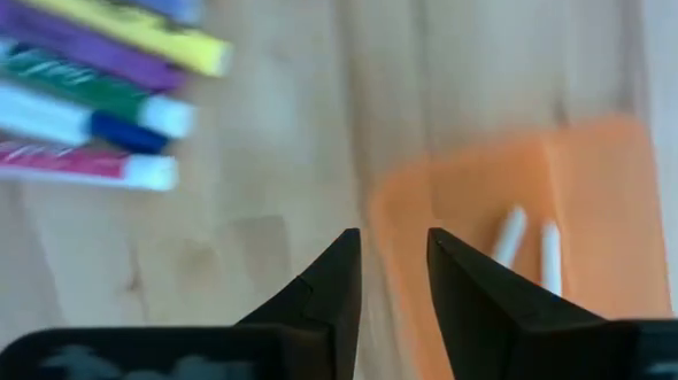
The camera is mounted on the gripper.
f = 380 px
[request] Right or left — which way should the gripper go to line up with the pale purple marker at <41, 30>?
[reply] left
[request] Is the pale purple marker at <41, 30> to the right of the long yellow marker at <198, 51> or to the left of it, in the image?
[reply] left
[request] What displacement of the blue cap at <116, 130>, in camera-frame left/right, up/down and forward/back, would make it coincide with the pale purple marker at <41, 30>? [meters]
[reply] left 0.025 m, up 0.045 m, back 0.015 m
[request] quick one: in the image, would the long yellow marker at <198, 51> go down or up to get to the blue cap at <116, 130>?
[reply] down
